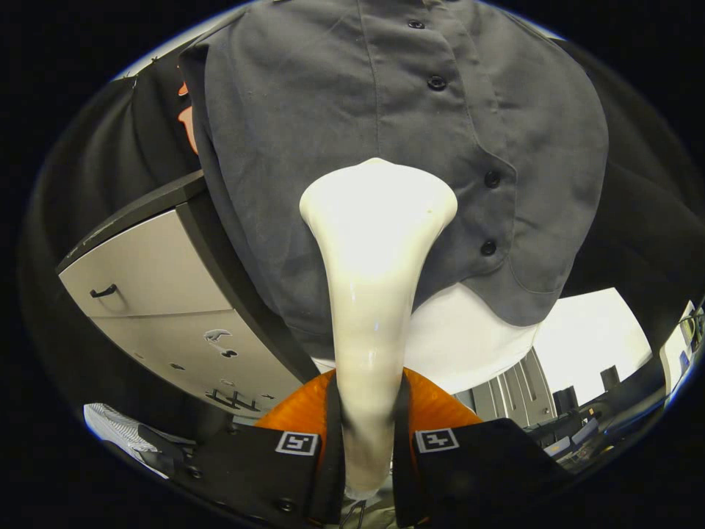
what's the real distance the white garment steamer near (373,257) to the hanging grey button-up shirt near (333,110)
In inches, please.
About 6.1 in
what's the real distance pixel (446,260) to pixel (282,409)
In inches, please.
About 8.1 in
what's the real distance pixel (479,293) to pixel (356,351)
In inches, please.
About 7.6 in
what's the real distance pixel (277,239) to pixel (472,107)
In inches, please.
About 9.1 in
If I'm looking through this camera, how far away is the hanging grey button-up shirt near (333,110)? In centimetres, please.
About 16.0 cm
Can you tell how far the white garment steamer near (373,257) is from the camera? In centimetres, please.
About 12.6 cm
